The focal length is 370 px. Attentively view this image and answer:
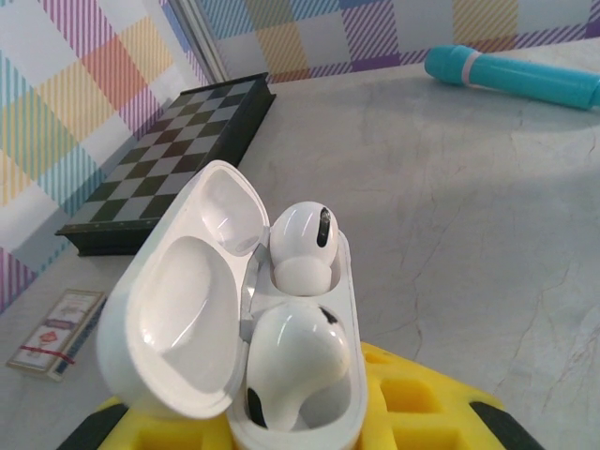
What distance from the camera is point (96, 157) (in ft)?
1.88

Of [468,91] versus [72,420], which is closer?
[72,420]

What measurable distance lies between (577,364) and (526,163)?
195 millimetres

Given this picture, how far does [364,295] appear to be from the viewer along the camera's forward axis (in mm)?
296

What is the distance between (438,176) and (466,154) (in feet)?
0.14

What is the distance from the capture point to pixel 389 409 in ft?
0.22

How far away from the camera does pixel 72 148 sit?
539 mm

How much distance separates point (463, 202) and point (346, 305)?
30.6 centimetres

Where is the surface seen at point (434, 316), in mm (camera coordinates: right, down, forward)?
(101, 65, 266)

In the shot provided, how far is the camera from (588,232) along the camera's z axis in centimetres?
27.4

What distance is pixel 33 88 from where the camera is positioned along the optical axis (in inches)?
19.31

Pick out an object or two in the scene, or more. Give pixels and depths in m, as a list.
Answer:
- white charging case [239,373]: 0.055 m
- teal stick [516,80]: 0.406 m

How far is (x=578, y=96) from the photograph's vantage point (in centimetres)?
36.1

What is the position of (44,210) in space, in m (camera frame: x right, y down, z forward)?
(-0.348, -0.022, 0.507)

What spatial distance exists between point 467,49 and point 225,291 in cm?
49.8

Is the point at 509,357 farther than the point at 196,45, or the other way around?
the point at 196,45

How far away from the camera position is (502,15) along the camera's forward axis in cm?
54.4
